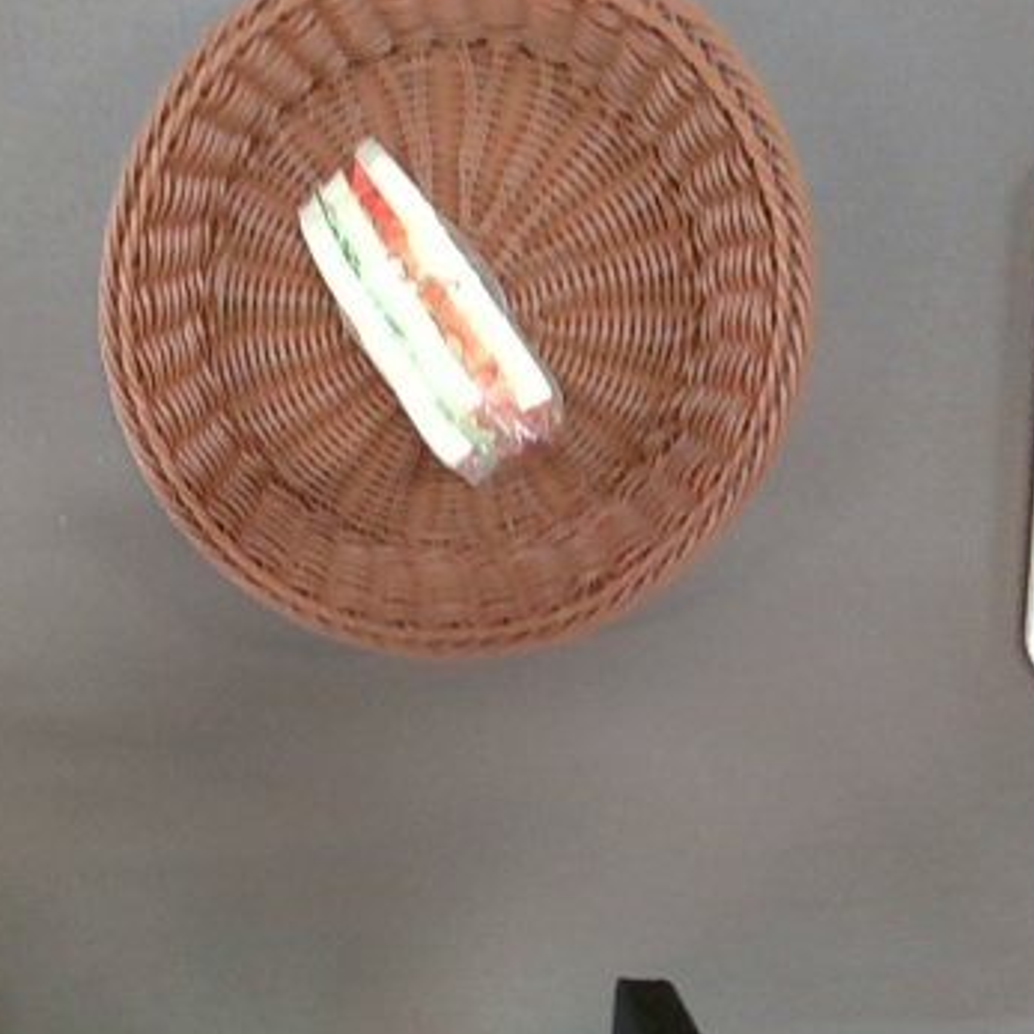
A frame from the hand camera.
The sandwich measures 0.051 m across.
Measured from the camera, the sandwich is 0.434 m away.
